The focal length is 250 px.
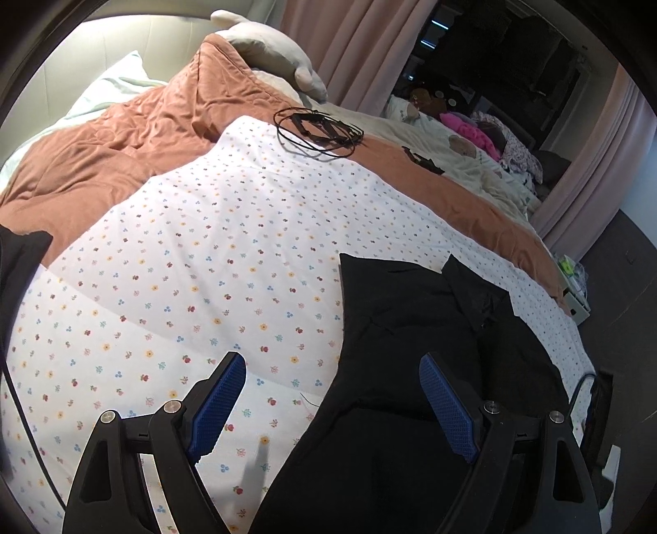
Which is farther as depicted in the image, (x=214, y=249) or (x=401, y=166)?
(x=401, y=166)

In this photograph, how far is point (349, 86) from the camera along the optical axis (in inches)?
41.15

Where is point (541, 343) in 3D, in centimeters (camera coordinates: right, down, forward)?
(51.1, 14.4, 43.5)

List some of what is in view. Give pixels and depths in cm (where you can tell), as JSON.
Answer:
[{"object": "large black garment", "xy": [410, 337], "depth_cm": 28.3}, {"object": "orange quilt", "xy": [123, 136]}, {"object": "white flowered bedsheet", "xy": [196, 254], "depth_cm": 28.5}]

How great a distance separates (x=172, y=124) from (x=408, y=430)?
29.26 inches

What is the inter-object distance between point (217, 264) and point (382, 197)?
14.84 inches

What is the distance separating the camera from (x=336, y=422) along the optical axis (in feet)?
0.64

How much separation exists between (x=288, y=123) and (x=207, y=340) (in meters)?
0.53

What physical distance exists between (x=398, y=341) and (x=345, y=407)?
10.3cm

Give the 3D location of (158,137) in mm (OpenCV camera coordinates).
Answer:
(-411, -350, 420)

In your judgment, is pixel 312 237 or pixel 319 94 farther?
pixel 319 94

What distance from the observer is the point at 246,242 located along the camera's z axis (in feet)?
1.08

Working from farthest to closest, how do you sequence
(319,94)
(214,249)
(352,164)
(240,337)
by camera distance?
1. (319,94)
2. (352,164)
3. (214,249)
4. (240,337)

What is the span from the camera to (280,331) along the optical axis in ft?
0.86

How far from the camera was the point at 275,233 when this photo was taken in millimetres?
362

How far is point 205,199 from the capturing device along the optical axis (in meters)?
0.35

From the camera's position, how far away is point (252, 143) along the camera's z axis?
1.539ft

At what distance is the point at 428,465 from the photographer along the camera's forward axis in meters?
0.18
